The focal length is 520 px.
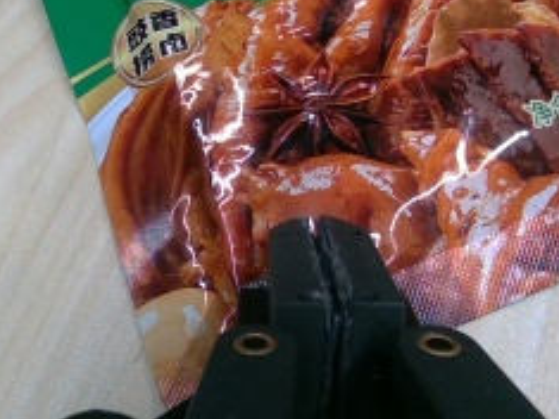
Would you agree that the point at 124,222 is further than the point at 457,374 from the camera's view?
Yes

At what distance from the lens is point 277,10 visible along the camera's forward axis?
13.6cm

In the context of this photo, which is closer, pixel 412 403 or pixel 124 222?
pixel 412 403

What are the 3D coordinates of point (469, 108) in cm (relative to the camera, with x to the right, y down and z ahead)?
(4.4, -2.3, 12.0)

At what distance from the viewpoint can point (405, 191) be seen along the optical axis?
11.2cm

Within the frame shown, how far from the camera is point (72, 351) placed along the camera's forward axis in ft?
0.354

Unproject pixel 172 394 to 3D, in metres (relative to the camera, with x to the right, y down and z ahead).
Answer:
(-0.022, 0.037, 0.102)

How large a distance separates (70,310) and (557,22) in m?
0.138

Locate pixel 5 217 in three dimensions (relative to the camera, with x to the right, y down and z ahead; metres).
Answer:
(-0.065, 0.002, 0.121)

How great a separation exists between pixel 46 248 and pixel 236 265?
4.6cm

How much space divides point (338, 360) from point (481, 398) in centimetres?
2.2

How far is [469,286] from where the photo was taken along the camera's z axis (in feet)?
0.354

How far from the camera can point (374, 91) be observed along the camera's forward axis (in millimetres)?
123

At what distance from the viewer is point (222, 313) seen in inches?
4.10

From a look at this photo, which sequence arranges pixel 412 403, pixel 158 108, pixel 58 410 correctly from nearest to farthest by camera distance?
pixel 412 403, pixel 58 410, pixel 158 108

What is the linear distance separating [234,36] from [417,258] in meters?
0.071

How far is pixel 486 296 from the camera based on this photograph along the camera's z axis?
0.108 metres

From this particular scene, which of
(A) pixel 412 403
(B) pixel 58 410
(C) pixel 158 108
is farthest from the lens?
(C) pixel 158 108

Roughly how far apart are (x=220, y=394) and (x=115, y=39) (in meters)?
0.107

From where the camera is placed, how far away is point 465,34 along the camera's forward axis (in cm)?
12.9

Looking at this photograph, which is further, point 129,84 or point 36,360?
point 129,84

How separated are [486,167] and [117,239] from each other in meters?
0.083

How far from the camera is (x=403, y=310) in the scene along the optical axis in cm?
7.3
